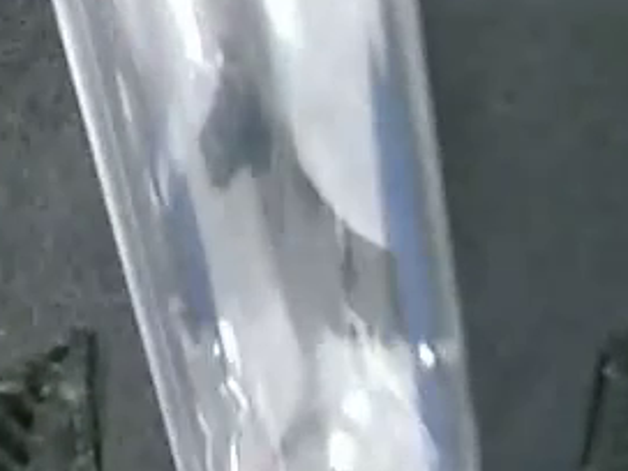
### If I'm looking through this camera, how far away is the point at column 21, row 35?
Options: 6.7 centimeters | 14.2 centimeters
14.2 centimeters

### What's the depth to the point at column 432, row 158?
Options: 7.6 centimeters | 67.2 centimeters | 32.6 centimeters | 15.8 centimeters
15.8 centimeters

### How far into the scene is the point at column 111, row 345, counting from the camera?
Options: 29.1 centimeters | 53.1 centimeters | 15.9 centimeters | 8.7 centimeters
15.9 centimeters

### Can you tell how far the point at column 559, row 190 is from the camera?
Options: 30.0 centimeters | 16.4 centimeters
16.4 centimeters

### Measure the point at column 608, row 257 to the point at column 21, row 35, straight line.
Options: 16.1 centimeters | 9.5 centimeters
9.5 centimeters

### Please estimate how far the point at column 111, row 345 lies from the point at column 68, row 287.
1.2 centimeters.

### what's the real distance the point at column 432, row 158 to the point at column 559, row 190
2.1 centimeters.

